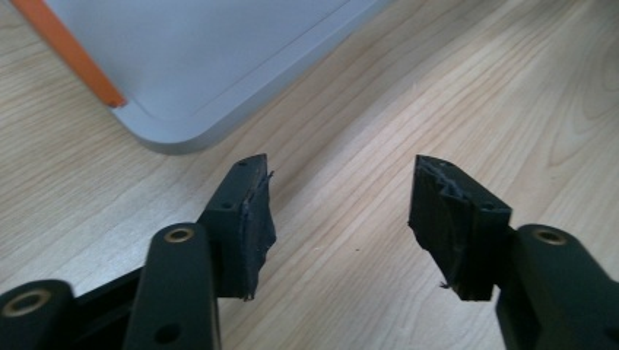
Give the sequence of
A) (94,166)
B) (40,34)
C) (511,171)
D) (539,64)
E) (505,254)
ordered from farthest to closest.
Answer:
1. (539,64)
2. (511,171)
3. (94,166)
4. (40,34)
5. (505,254)

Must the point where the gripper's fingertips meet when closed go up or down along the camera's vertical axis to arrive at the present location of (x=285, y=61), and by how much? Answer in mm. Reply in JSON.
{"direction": "up", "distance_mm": 54}

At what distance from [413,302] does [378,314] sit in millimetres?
16

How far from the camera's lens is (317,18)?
0.161m

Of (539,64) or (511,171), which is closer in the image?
(511,171)

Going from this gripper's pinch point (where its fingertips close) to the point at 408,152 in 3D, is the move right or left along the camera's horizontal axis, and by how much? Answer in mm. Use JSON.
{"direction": "right", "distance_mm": 38}

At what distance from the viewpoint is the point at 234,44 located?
147mm

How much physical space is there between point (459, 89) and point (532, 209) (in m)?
0.072

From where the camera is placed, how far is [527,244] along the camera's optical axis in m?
0.066

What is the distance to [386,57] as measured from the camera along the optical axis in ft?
0.561

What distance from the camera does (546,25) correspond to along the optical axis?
0.202 m

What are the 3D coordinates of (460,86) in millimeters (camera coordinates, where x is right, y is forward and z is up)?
(83, 173, 49)

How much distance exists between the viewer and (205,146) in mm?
137

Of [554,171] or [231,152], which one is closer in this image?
[231,152]

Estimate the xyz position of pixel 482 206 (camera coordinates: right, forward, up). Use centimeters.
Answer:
(3.9, 7.2, -0.7)

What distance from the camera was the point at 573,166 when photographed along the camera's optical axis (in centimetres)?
16.8

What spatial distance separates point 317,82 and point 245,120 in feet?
0.136

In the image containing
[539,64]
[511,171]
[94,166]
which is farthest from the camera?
[539,64]

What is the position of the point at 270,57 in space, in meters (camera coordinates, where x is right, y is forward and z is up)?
(-0.018, 0.147, 0.055)

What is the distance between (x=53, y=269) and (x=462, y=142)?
0.604 feet

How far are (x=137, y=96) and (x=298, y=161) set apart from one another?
7.2 centimetres

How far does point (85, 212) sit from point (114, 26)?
0.276 feet

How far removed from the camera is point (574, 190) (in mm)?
164

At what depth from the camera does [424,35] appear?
18.1 centimetres

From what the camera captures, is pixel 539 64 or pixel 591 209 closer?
pixel 591 209

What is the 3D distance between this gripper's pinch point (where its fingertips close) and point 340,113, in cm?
5.4

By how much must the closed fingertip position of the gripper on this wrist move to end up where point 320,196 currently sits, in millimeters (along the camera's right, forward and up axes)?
(-5, 28, -7)
